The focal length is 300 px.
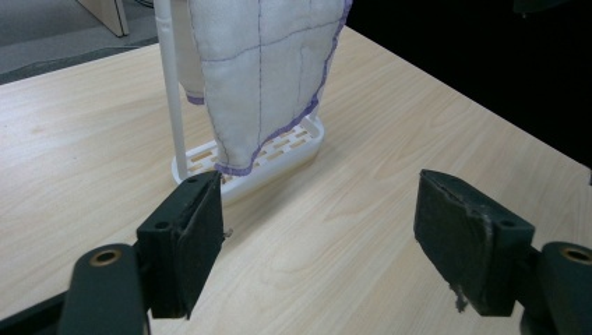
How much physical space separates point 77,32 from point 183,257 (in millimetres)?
1812

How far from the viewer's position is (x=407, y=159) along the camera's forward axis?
365mm

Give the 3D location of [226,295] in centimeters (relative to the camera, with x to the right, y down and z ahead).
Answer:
(-5.2, 9.7, 22.9)

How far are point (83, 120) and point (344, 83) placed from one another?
0.327 metres

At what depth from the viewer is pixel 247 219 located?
27.3cm

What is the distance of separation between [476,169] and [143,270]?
40.7 centimetres

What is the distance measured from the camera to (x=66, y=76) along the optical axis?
1.129ft

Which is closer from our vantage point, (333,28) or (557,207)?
(333,28)

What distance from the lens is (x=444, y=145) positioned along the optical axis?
0.395 m

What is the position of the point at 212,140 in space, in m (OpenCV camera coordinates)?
(-0.089, -0.029, 0.324)

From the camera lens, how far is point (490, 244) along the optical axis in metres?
0.066

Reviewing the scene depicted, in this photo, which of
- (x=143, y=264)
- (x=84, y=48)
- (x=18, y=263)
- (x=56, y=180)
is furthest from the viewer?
(x=84, y=48)

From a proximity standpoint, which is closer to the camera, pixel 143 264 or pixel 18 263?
pixel 143 264

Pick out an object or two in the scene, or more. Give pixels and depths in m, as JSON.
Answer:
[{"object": "cloth", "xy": [267, 63], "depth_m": 0.189}]

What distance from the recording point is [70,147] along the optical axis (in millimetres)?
284

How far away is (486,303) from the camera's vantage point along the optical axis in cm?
6.9

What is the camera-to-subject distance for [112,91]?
1.120 feet

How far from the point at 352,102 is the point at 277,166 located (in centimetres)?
18.1
